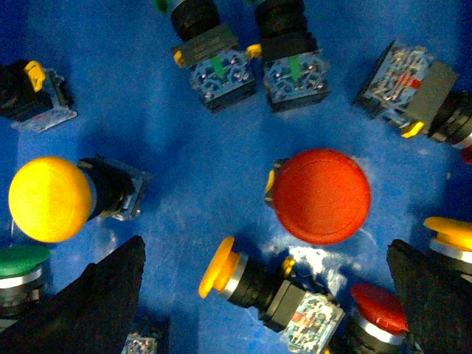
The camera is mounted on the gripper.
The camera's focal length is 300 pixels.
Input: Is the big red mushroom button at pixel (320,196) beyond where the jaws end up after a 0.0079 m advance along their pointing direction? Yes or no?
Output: Yes.
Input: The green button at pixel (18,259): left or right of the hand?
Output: Left.
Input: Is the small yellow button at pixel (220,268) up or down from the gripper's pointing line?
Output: Down.
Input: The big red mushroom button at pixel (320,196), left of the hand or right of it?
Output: Right.
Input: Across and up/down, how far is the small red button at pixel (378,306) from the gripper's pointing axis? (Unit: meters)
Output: 0.07 m to the right, then 0.07 m down.
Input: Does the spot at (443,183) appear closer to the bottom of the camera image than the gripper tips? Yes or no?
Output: No.
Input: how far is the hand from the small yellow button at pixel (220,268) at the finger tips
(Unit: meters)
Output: 0.07 m.
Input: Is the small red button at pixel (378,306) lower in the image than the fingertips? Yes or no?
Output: Yes.
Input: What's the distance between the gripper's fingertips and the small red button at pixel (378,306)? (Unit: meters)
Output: 0.10 m.
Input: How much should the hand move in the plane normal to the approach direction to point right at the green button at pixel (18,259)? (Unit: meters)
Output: 0.14 m to the left, then 0.06 m down.
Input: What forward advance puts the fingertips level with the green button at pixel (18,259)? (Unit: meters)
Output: 0.05 m.
